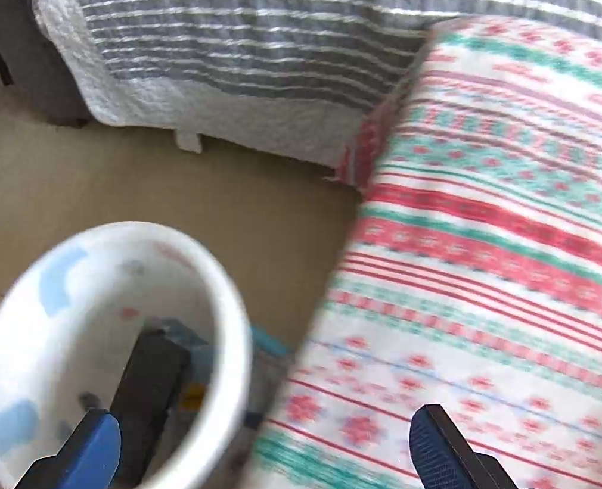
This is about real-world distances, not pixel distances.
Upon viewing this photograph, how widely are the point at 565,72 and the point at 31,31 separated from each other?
76.6 centimetres

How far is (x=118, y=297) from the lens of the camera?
31.0cm

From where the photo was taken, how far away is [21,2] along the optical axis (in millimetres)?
517

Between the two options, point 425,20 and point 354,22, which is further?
point 354,22

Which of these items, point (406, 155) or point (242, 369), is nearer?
point (242, 369)

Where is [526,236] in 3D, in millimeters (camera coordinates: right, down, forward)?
(118, -7, 205)

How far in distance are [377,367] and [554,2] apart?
0.36 metres

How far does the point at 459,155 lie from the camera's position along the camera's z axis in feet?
0.79

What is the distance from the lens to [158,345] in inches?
12.55

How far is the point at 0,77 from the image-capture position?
1.11 m

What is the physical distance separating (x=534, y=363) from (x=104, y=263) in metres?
0.27

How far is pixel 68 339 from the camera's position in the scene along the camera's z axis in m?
0.29

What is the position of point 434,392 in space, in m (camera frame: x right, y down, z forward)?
(0.058, 0.062, 0.171)

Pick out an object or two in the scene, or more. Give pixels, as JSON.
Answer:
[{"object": "dark slab", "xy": [148, 394]}]

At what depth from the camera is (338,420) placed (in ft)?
0.57

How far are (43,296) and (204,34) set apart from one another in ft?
1.20

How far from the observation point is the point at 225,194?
669mm
